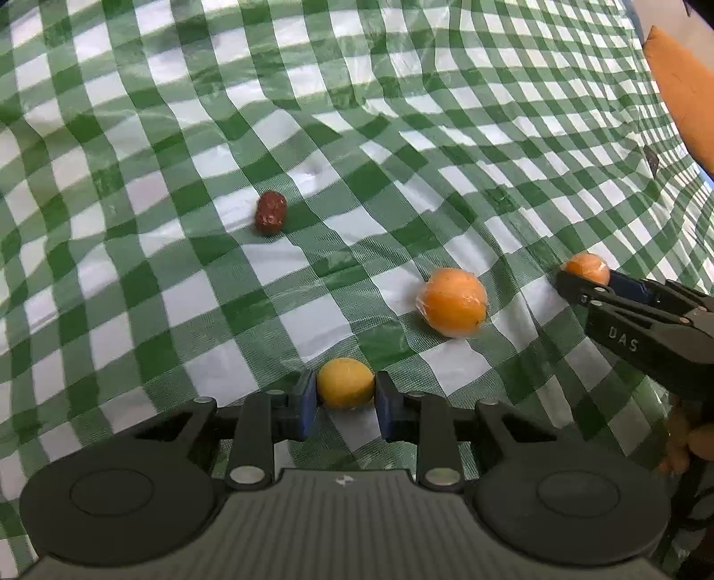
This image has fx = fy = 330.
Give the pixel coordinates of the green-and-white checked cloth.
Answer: (x=313, y=134)
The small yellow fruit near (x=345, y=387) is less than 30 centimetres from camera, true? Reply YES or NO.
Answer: YES.
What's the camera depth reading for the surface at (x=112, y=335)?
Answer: 17.0 centimetres.
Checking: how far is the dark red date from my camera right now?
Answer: 21.0 centimetres.
